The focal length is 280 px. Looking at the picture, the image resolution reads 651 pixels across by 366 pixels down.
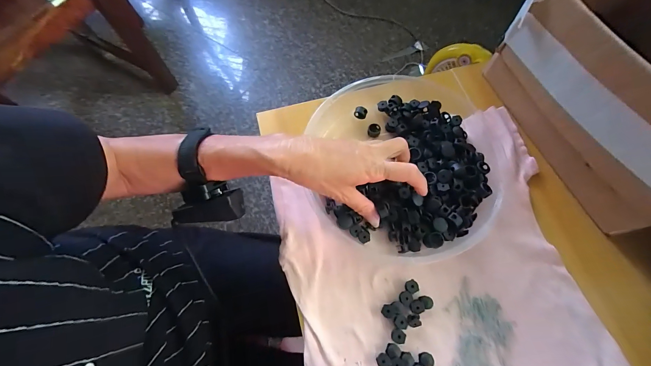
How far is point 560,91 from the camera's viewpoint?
1.017ft

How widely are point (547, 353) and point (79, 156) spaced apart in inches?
19.21

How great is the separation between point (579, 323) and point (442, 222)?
16.9cm

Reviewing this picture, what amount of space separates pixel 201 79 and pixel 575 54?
1119 mm

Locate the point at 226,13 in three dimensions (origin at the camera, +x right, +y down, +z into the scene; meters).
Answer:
(-0.422, -0.727, 1.212)

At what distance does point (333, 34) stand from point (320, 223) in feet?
3.50

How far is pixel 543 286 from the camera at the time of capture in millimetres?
310

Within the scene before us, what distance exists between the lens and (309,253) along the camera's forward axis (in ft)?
1.05

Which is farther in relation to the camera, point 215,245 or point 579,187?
point 215,245

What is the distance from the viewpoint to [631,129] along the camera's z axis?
0.852ft

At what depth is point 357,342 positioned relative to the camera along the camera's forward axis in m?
0.29

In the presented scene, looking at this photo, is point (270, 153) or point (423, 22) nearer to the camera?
point (270, 153)

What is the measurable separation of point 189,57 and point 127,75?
9.23 inches

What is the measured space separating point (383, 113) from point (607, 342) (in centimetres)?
34.7

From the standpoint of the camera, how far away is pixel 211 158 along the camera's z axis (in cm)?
28.2

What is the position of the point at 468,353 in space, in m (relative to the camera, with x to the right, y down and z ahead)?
(0.145, 0.173, 0.286)

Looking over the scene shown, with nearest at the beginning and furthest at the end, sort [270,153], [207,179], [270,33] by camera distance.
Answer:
1. [270,153]
2. [207,179]
3. [270,33]

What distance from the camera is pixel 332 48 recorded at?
1.13 m

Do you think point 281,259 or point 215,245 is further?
point 215,245

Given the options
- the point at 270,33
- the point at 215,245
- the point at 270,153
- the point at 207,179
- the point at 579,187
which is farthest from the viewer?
the point at 270,33

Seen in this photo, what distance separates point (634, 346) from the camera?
0.988 ft

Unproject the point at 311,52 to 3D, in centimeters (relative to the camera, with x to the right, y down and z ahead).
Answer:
(-5.5, -52.1, 112.7)

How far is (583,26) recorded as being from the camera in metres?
0.27
